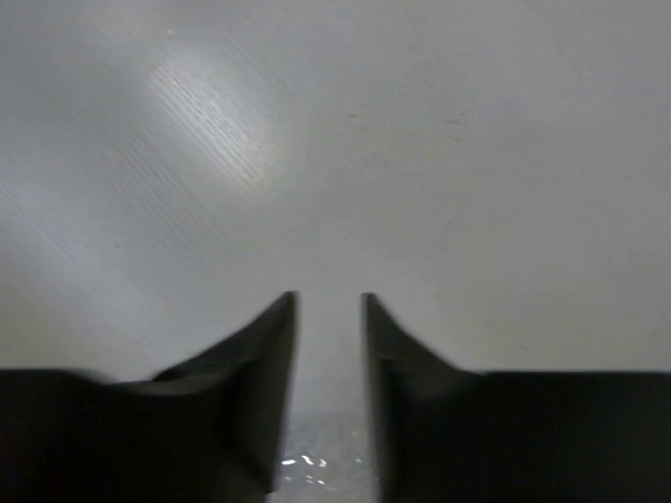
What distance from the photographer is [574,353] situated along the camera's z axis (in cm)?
34.8

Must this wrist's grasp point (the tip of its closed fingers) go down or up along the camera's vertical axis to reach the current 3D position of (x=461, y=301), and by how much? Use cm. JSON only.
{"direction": "down", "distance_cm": 2.4}

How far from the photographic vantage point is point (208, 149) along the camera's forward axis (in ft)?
1.04

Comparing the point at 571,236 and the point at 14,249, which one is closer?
the point at 14,249

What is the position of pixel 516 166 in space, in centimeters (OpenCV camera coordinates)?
(14.2, -6.8, 34.0)

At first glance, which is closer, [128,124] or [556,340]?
[128,124]

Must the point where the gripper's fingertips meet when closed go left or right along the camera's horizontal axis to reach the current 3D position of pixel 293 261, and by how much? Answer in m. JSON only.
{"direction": "left", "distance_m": 0.035}

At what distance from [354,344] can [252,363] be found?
0.26 metres

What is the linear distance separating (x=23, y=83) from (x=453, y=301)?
37.0 centimetres

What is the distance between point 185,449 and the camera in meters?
0.05

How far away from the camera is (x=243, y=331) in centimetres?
10.3

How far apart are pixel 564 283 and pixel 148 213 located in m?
0.34

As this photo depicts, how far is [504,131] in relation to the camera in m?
0.34

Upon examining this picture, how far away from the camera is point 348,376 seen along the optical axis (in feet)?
1.09

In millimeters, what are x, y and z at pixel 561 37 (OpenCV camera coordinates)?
(182, -177, 341)

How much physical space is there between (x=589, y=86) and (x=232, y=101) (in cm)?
29.7

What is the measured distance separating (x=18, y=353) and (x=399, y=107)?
350 millimetres

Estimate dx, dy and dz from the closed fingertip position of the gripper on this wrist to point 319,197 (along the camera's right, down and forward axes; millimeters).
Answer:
(-14, -59, 177)

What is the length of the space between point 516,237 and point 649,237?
122mm

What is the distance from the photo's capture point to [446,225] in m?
0.34

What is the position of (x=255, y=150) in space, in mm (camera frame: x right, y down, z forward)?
(-70, -76, 320)

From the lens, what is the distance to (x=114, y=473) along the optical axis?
0.04 m

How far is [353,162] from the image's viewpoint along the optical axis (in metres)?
0.33

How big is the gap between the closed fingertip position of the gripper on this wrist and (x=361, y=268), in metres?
0.18

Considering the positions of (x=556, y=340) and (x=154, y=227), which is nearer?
(x=154, y=227)
